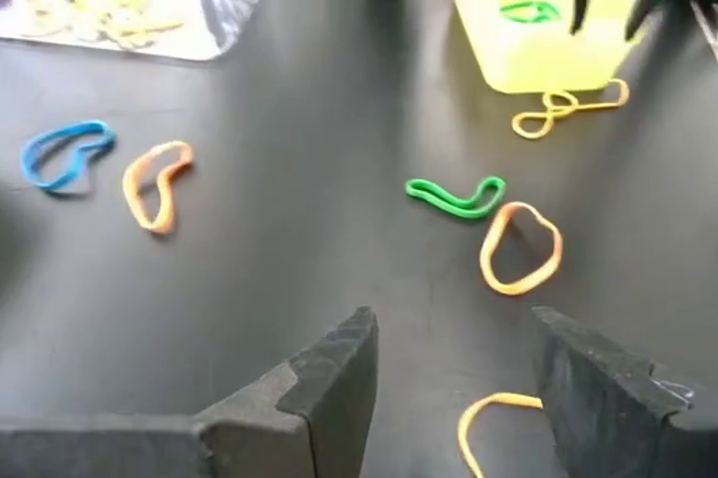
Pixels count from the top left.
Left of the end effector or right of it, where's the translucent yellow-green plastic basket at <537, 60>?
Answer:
Right, that's it.
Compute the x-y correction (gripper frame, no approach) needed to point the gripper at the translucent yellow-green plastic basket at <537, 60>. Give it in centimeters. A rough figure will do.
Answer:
It's 9 centimeters to the right and 8 centimeters up.
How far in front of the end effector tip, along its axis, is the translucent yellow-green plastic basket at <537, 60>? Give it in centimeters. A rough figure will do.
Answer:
I'd say 28 centimeters.
